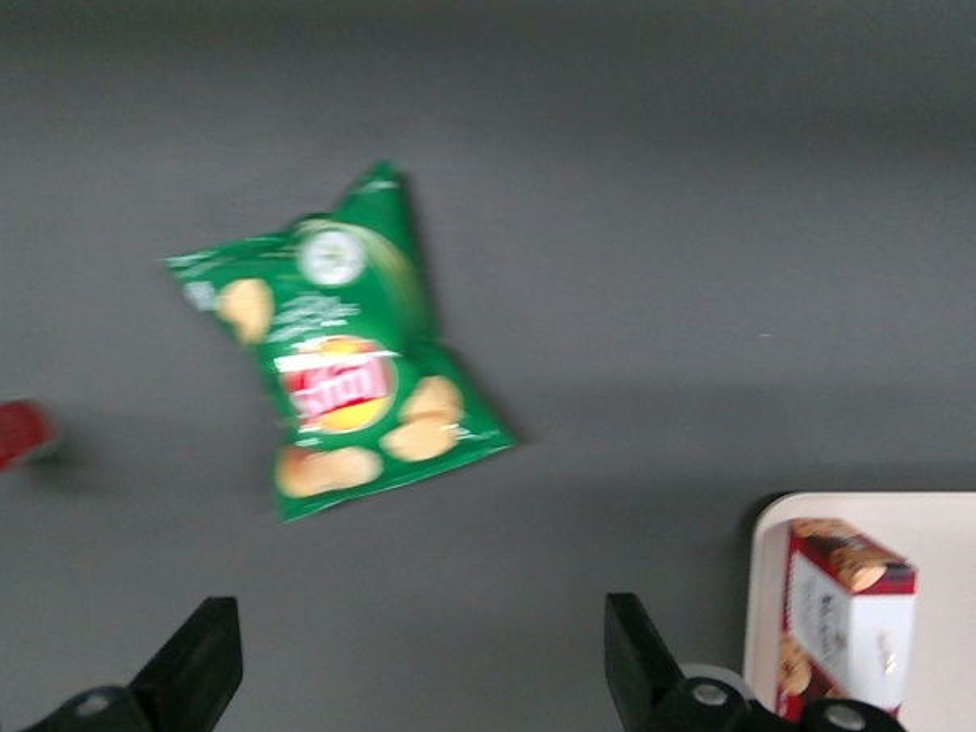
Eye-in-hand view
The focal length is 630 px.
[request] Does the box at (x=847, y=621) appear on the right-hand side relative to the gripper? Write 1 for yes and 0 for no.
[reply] 1
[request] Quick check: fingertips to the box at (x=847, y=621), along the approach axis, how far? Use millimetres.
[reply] 181 mm
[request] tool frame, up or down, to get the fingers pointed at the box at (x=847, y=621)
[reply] down
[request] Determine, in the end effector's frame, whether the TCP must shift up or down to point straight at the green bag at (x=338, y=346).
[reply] up
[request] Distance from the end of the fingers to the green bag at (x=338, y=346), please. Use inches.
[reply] 10.6 in
